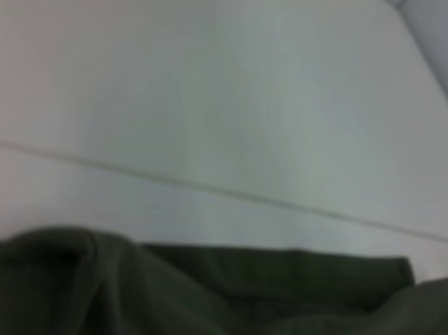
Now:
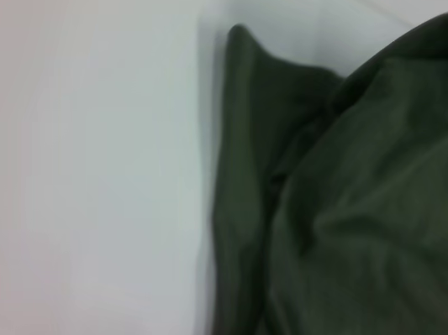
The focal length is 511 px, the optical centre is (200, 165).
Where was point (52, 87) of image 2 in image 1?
out of view
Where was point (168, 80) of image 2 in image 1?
out of view
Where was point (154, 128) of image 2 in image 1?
out of view
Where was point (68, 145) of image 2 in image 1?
out of view
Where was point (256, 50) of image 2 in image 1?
out of view
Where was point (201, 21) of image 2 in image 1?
out of view
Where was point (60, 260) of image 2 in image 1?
out of view
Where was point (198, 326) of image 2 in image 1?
out of view
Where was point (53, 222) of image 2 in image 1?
out of view
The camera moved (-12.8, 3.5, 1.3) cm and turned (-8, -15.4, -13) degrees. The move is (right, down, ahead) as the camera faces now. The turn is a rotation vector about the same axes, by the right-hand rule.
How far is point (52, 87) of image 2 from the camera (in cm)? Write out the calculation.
Match in image 1: out of view, so can't triangulate
Estimated depth ~ 21.6 cm
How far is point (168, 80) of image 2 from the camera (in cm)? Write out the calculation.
Match in image 1: out of view, so can't triangulate
Estimated depth ~ 24.5 cm
